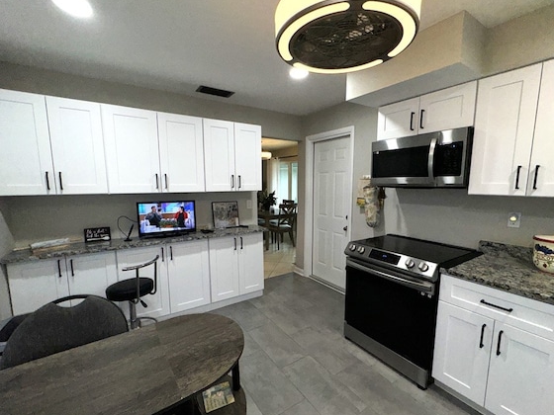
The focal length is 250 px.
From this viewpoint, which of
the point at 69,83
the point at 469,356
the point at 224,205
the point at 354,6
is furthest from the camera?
the point at 224,205

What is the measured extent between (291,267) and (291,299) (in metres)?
1.35

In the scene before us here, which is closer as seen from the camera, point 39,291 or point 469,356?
point 469,356

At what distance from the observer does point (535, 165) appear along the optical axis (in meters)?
1.54

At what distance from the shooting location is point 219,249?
3.00 meters

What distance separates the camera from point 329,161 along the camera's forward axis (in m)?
3.58

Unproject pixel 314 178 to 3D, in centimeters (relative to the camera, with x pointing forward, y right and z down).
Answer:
(385, 58, -44)

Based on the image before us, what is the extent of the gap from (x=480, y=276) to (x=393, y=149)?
3.96 feet

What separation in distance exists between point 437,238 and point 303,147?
93.9 inches

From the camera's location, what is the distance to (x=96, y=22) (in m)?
1.74

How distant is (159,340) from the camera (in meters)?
1.17

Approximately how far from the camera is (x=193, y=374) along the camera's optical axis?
37.6 inches

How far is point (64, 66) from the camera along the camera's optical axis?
2384mm

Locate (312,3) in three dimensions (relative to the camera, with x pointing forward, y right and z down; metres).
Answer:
(0.85, 0.12, -0.68)

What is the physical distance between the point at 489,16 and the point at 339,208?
2278mm

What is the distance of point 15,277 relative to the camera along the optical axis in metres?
2.07

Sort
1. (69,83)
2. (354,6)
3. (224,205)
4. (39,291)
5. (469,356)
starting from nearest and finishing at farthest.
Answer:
(354,6) → (469,356) → (39,291) → (69,83) → (224,205)

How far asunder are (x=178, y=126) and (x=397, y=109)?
2.23 metres

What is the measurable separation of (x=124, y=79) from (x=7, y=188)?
1427 millimetres

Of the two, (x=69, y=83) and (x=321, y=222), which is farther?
(x=321, y=222)

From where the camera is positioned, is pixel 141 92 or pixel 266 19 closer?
pixel 266 19

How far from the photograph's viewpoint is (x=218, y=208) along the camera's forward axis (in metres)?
3.37

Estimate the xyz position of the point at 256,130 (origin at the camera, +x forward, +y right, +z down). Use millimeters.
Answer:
(3282, -254, -990)
